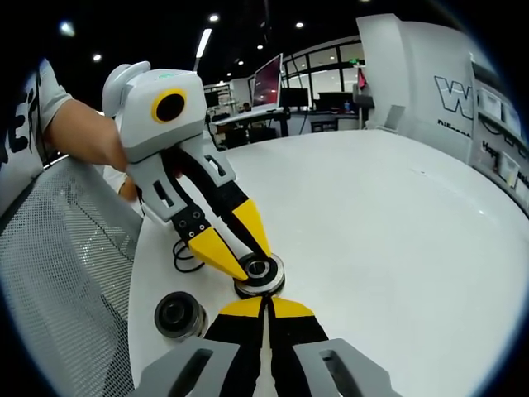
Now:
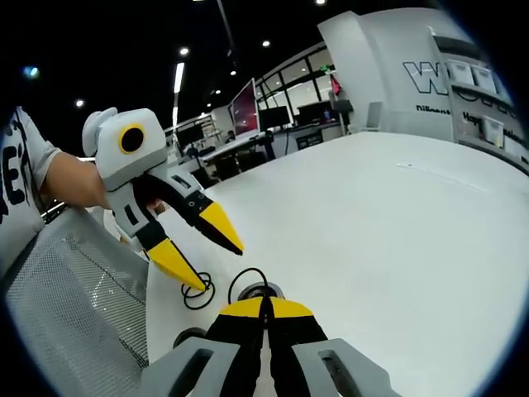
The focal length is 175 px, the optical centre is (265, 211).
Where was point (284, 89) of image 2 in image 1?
[309, 73]
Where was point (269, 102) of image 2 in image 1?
[291, 81]
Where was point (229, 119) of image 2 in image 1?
[247, 91]
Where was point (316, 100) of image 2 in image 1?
[339, 90]
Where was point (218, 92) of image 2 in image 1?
[241, 63]
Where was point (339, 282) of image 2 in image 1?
[340, 269]
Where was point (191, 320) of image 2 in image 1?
[179, 283]
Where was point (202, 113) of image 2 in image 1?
[221, 81]
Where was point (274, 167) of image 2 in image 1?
[287, 144]
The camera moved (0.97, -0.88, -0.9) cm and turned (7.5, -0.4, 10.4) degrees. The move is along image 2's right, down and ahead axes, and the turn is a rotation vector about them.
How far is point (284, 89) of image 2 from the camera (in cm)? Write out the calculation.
Match in image 1: (309, 73)
Lens distortion: too large to triangulate
Depth: about 349.4 cm
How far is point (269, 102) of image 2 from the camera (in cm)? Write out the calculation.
Match in image 1: (291, 81)
Lens distortion: too large to triangulate
Depth: about 400.3 cm
